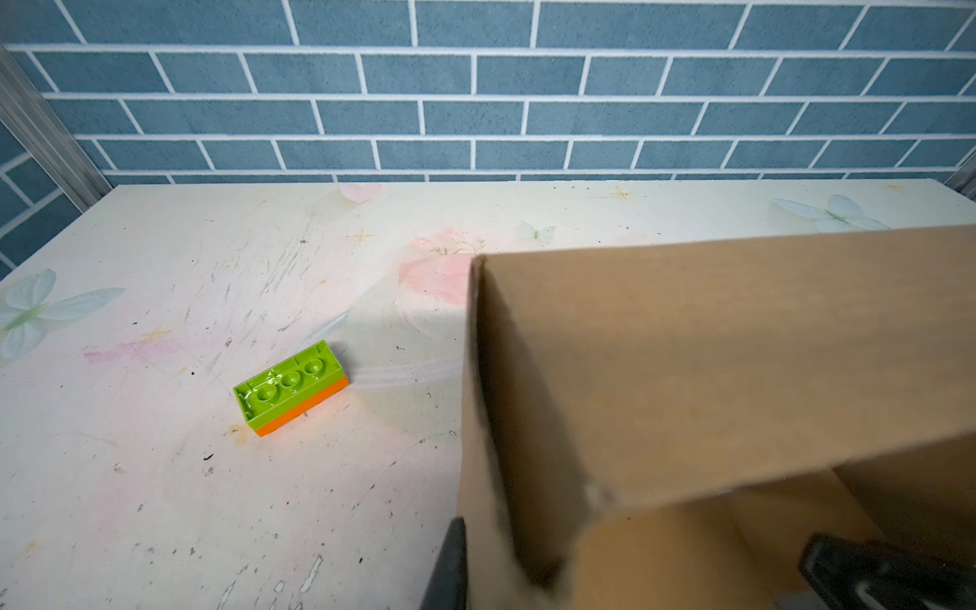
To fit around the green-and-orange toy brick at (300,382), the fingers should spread 38 mm.
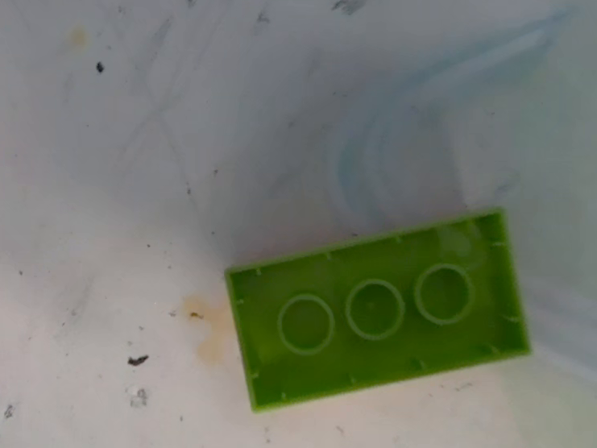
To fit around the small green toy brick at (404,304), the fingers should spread 32 mm.
